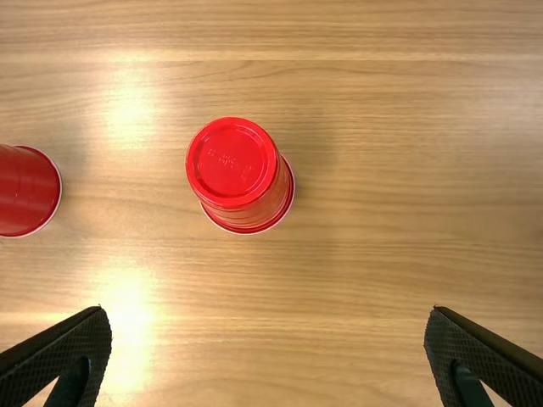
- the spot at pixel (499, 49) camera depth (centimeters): 34.4
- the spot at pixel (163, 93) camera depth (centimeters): 34.8
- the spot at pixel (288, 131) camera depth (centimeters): 34.1
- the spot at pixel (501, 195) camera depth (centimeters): 32.9
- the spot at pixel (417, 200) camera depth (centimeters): 33.1
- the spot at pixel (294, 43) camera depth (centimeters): 35.0
